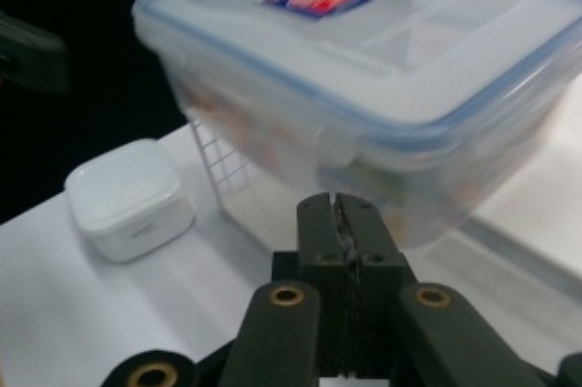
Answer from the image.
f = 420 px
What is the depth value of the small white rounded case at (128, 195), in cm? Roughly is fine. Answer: 43 cm
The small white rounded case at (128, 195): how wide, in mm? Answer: 106 mm
